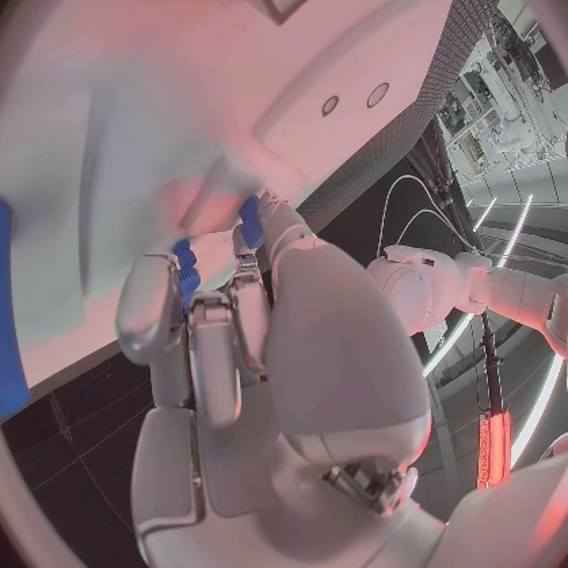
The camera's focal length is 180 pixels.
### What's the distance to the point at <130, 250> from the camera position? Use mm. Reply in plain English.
In camera coordinates, the point at <130, 250> has a depth of 87 mm.

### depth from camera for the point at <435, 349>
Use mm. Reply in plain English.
Seen from the camera, the point at <435, 349> lies at a depth of 994 mm.

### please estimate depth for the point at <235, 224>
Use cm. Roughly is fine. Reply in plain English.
The camera is separated from the point at <235, 224> by 15 cm.

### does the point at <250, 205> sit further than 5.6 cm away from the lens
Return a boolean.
true

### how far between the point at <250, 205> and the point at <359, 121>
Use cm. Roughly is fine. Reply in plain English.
The distance of the point at <250, 205> from the point at <359, 121> is about 11 cm.

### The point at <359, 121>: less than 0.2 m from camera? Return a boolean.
true

